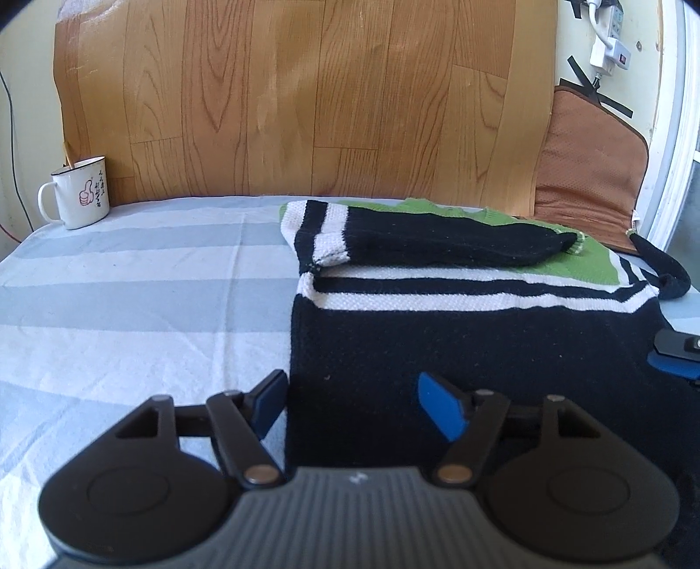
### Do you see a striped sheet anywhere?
yes

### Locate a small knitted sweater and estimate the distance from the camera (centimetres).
(x=460, y=342), 19.1 cm

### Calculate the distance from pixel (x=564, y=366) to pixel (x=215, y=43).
48.1 cm

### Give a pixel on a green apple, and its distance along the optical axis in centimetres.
not in view

